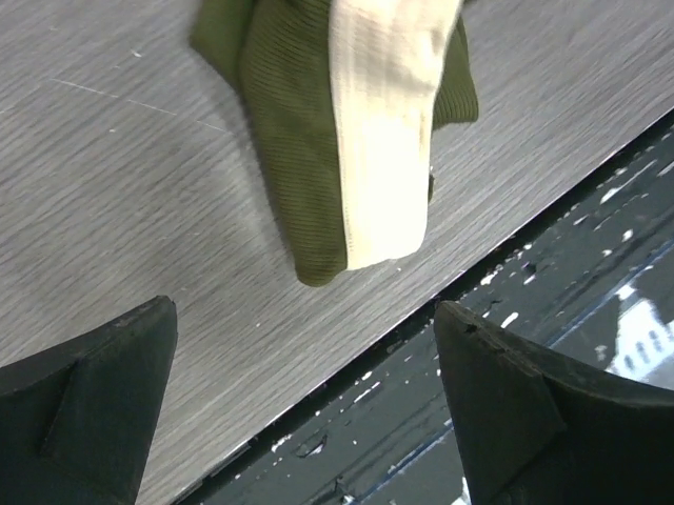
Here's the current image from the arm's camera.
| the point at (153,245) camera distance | 19.8 cm |
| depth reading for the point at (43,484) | 7.1 cm |
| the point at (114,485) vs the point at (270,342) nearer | The point at (114,485) |
